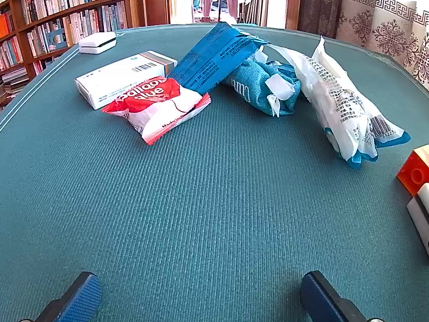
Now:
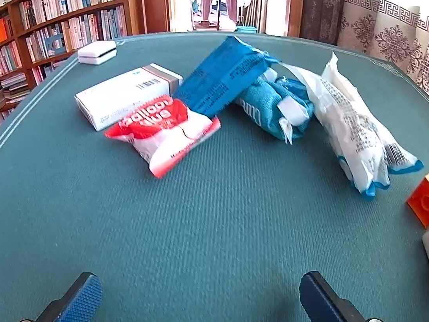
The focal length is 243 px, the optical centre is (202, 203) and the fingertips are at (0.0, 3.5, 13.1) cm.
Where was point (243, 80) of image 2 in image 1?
[233, 60]
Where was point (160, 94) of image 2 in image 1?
[156, 75]
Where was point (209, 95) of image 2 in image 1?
[201, 74]
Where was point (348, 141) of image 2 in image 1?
[333, 113]
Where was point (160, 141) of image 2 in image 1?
[152, 112]
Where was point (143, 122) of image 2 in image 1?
[138, 97]
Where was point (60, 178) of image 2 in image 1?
[58, 152]
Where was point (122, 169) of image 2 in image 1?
[117, 140]
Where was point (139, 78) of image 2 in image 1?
[136, 62]
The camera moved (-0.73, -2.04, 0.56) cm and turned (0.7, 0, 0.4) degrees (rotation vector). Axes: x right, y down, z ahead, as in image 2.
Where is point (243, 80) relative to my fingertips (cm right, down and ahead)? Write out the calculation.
Same point in image 1: (233, 60)
Lens distortion: too large to triangulate
Depth by eye ≈ 17.7 cm
Right of the camera ≈ 3.3 cm
Down from the camera ≈ -10.0 cm
From the fingertips = (right, down, depth) - fingertips = (3.3, -10.0, 17.7) - (0.0, 3.5, 13.1) = (3.3, -13.5, 4.6) cm
If I closed now, would that point be between the fingertips? no
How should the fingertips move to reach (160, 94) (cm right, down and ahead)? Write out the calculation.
Same point in image 1: (156, 75)
Lens distortion: too large to triangulate
Depth by eye ≈ 22.5 cm
Right of the camera ≈ -4.2 cm
Down from the camera ≈ -11.0 cm
From the fingertips = (right, down, depth) - fingertips = (-4.2, -11.0, 22.5) - (0.0, 3.5, 13.1) = (-4.2, -14.5, 9.4) cm
If I closed now, would that point be between the fingertips? no
